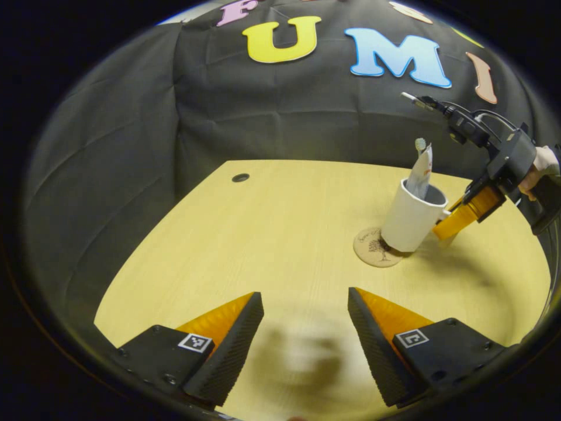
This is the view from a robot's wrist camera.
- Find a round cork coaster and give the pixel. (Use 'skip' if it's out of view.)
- (371, 251)
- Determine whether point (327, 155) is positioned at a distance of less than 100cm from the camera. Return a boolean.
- true
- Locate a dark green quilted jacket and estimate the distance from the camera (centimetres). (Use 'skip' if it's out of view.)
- skip
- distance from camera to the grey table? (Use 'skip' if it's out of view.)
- skip
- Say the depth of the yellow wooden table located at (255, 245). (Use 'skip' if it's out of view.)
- Roughly 36.9cm.
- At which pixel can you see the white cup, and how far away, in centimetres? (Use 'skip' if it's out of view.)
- (407, 220), 24.0cm
